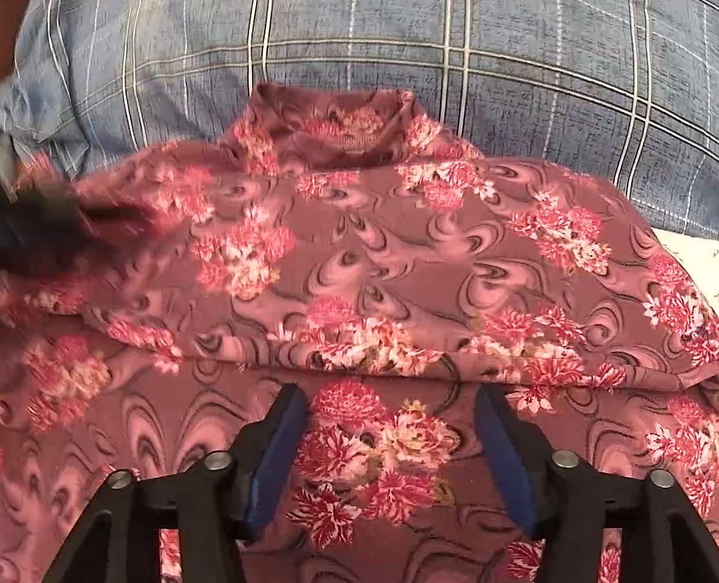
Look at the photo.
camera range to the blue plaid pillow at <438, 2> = 197 mm
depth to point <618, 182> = 235 mm
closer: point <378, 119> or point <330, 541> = Point <330, 541>
